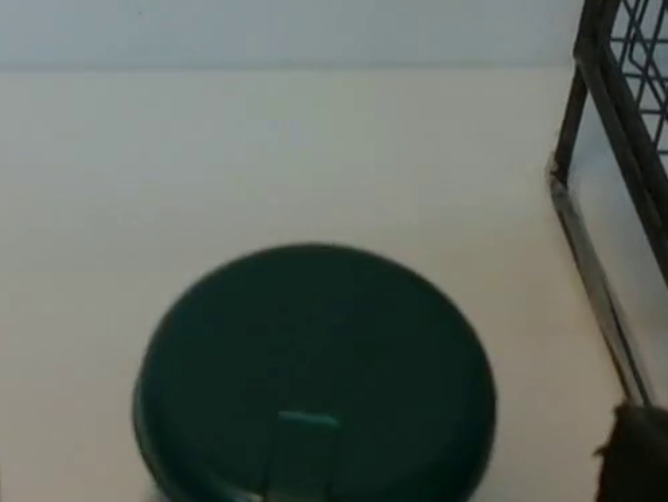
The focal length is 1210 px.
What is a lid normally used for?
Covering or closing a container
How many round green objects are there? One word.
One
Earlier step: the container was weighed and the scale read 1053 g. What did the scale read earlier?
The scale read 1053 g.
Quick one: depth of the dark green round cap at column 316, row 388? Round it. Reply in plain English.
About 12cm from the camera.
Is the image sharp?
No, the image looks soft and slightly blurry.
